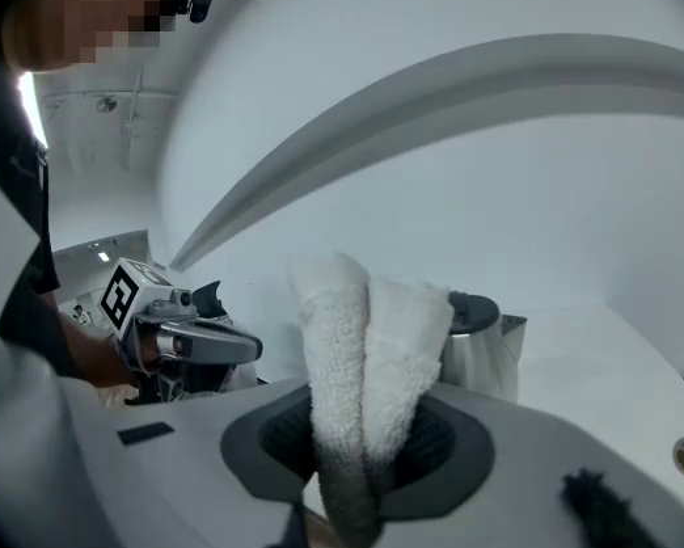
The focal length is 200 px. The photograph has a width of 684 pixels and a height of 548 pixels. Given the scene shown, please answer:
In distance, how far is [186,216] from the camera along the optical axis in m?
1.410

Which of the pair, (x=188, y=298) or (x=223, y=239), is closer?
(x=188, y=298)

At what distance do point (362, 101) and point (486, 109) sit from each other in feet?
1.138

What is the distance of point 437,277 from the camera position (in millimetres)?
576

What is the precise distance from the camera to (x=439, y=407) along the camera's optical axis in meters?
0.062

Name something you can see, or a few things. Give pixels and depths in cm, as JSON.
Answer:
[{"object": "kettle", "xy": [481, 345], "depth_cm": 14.1}, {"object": "cloth", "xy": [372, 345], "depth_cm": 6.9}]

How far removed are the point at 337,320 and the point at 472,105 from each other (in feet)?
2.180

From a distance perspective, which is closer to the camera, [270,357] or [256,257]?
[256,257]

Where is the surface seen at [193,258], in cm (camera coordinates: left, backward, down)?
(173.4, -203.8, -16.8)

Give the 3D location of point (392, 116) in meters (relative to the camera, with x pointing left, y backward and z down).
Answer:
(-0.150, -0.509, -0.498)

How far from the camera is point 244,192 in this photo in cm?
95.2

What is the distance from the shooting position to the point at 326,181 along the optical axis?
2.359 feet

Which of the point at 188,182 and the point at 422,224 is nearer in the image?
the point at 422,224

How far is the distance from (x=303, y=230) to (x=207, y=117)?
3.385 ft

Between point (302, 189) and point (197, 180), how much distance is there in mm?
934

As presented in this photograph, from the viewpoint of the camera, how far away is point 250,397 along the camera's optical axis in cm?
7.0

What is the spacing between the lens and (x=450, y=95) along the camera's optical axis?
39.3 centimetres

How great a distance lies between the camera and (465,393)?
6.7 centimetres
